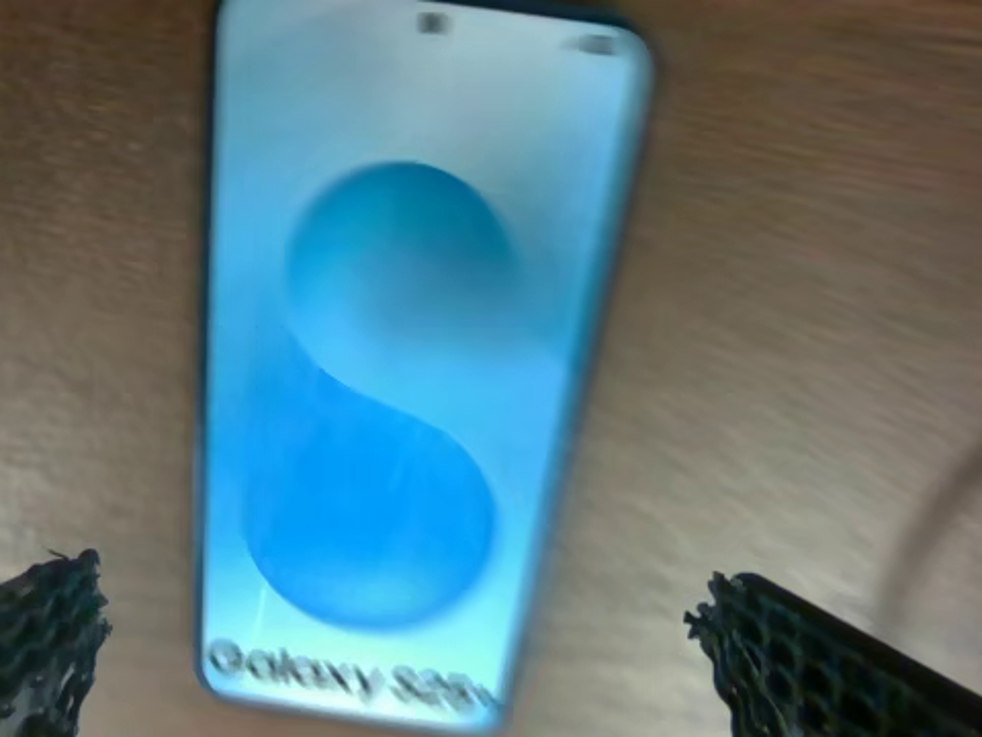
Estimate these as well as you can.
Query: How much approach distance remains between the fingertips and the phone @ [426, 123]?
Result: 5.8 centimetres
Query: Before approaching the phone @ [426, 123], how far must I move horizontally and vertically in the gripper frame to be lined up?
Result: 0.2 centimetres right; 5.9 centimetres up
